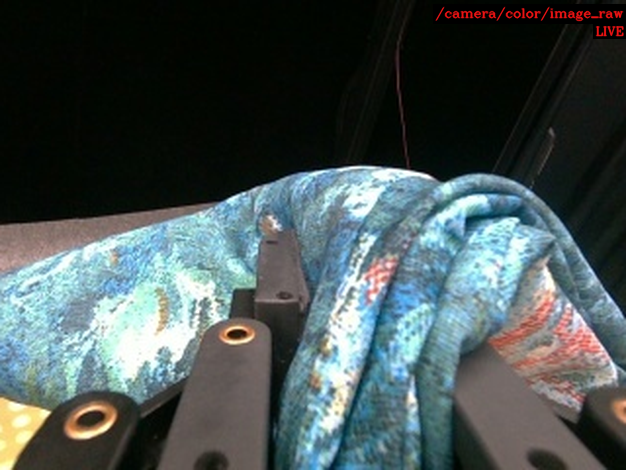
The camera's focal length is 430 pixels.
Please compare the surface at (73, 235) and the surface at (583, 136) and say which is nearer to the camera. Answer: the surface at (73, 235)
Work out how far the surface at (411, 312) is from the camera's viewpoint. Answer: 6.8 centimeters
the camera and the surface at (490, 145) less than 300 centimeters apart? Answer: yes
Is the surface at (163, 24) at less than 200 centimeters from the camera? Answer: yes
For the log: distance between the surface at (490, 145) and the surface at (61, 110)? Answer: 125.9 centimeters
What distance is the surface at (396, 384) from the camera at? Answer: 6.3 centimeters
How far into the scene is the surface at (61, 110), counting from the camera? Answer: 111.3 centimeters
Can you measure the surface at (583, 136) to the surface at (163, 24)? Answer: 146.5 centimeters
